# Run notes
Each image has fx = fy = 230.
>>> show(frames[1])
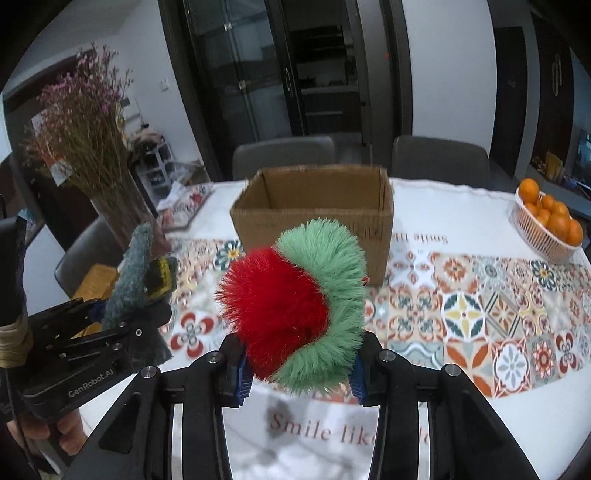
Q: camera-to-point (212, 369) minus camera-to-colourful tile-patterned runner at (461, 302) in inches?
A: About -9.3 in.
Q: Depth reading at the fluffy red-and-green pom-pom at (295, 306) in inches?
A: About 3.2 in.
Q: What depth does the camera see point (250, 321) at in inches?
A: About 3.4 in.
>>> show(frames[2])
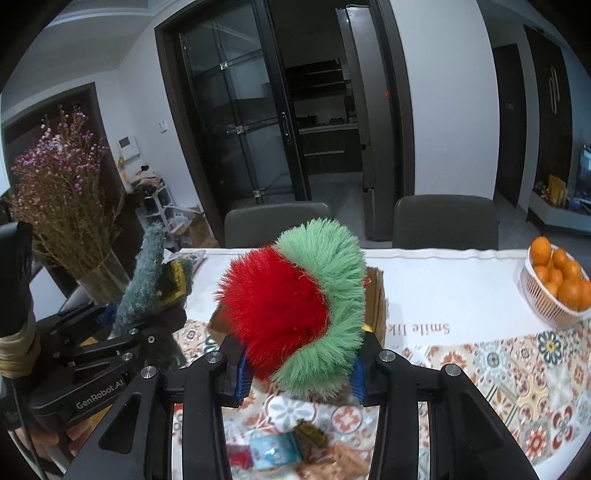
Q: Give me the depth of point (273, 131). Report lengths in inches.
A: About 52.2 in.
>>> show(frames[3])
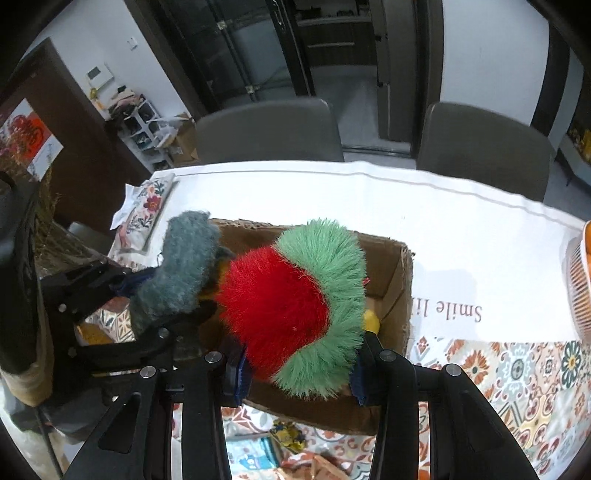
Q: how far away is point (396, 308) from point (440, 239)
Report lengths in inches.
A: About 7.9 in.
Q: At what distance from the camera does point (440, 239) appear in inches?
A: About 12.0 in.
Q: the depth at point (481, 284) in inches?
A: About 10.2 in.
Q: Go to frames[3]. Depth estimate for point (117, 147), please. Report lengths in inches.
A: About 47.5 in.
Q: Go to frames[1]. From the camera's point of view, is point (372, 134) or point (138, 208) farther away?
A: Point (372, 134).
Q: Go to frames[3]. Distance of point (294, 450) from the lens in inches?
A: About 8.3 in.
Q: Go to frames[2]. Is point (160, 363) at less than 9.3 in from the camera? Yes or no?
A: Yes.
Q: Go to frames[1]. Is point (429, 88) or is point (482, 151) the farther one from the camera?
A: Point (429, 88).
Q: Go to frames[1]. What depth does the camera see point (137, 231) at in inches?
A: About 4.9 in.
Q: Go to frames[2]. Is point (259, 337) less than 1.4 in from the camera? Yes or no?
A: No.
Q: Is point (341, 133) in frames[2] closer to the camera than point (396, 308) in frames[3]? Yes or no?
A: No.
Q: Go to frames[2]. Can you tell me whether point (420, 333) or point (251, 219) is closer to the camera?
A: Point (420, 333).
